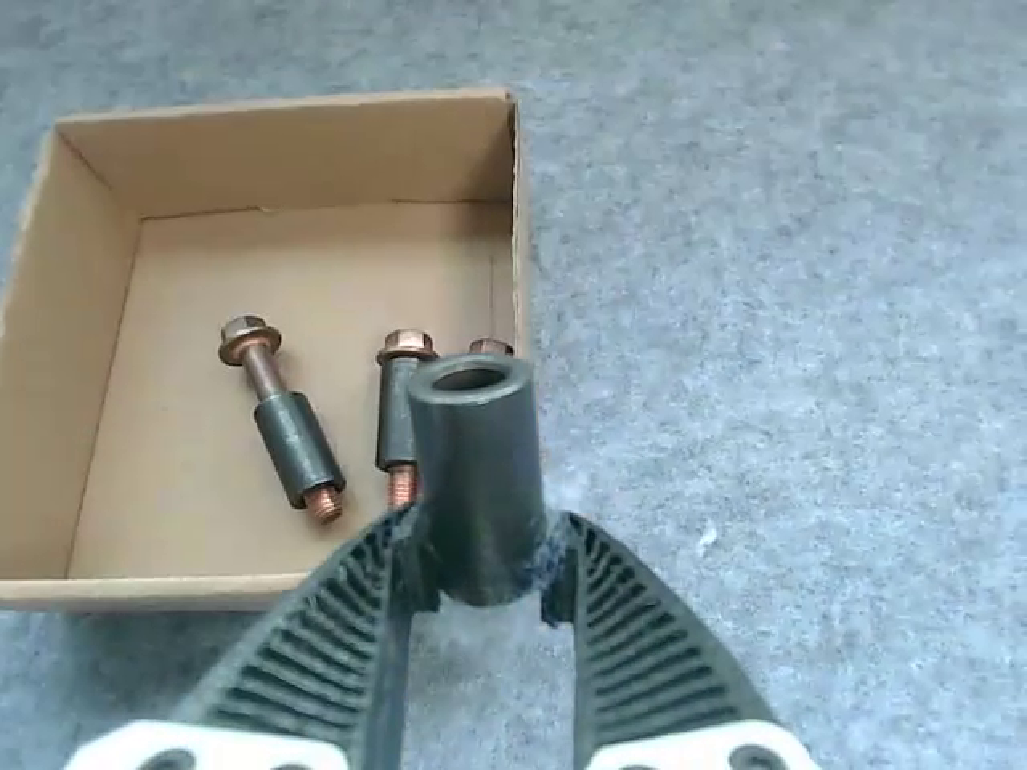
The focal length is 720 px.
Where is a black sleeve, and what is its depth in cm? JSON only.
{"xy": [474, 464], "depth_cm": 10.1}
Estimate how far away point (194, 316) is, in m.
0.257
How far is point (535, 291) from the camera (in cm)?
25.1
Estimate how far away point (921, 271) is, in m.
0.243
